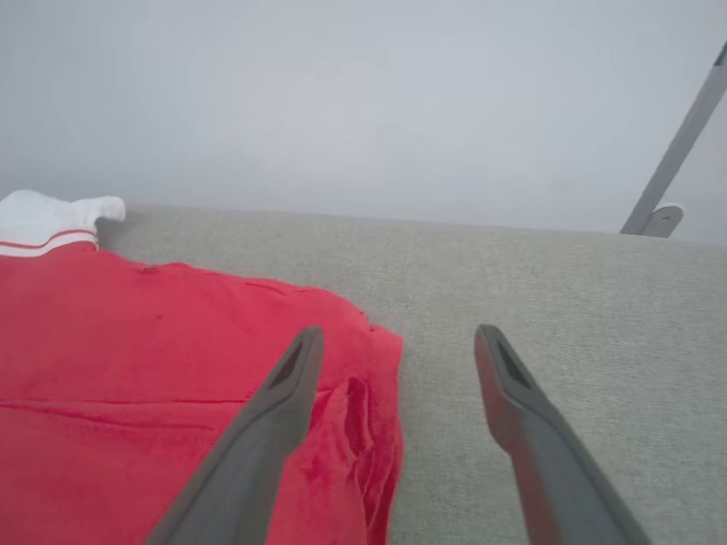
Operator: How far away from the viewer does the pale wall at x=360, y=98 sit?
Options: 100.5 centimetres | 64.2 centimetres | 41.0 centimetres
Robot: 41.0 centimetres
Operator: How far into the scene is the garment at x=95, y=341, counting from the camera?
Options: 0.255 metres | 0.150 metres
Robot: 0.255 metres
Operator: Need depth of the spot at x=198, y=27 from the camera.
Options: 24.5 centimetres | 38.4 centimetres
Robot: 38.4 centimetres
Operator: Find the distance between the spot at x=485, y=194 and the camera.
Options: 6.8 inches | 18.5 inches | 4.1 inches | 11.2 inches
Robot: 18.5 inches
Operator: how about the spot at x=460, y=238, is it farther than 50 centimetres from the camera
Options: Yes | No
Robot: No
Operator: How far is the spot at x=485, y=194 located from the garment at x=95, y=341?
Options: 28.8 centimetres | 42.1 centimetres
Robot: 42.1 centimetres
